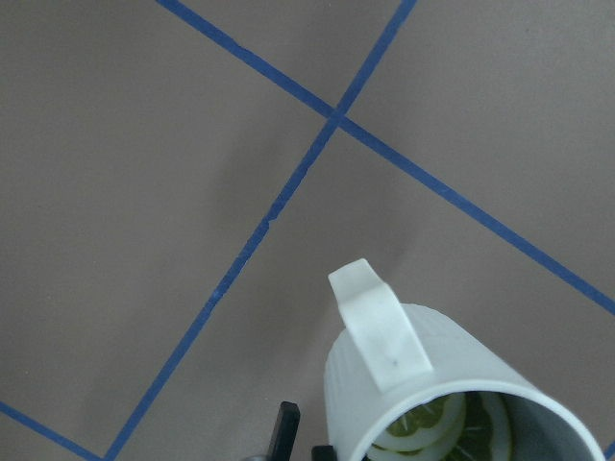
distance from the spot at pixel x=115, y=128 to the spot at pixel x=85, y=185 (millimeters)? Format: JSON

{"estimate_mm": 56}

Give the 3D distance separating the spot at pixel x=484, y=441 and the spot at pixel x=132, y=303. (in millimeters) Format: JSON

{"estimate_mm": 303}

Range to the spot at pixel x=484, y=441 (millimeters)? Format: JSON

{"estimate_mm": 223}

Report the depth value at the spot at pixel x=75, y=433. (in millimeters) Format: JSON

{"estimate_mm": 423}

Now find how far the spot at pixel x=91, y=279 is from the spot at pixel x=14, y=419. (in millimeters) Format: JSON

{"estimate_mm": 164}

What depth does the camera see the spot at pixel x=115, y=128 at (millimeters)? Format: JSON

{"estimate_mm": 368}

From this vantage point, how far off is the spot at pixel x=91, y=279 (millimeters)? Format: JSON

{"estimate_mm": 394}

